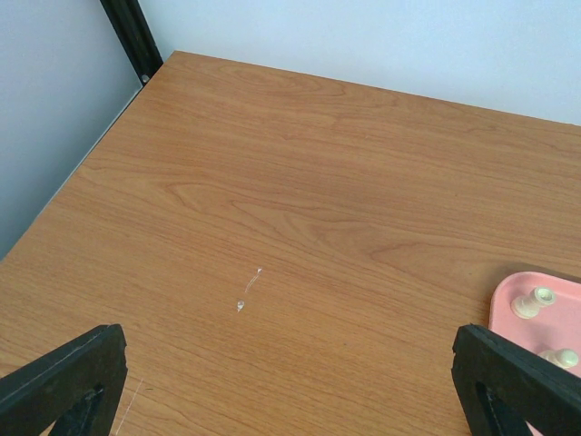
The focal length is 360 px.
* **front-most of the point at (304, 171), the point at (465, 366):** The point at (465, 366).
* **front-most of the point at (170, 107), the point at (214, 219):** The point at (214, 219).
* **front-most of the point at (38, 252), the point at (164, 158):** The point at (38, 252).
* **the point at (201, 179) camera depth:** 14 inches.
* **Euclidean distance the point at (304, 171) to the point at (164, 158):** 6 inches.
